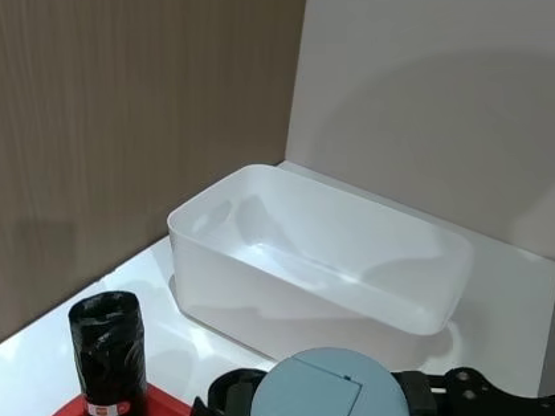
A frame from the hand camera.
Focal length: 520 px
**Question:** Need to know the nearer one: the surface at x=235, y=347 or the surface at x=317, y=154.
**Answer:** The surface at x=235, y=347.

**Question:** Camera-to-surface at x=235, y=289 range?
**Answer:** 51.7 cm.

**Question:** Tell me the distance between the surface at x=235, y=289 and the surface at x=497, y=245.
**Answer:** 47.6 cm.

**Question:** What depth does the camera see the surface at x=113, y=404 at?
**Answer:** 36.7 cm.

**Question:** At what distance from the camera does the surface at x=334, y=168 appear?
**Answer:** 91.0 cm.

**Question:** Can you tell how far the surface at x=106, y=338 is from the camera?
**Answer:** 34.4 cm.

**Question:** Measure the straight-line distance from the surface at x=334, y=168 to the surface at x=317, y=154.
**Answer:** 4.0 cm.

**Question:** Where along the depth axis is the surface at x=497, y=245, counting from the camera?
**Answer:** 79.6 cm.

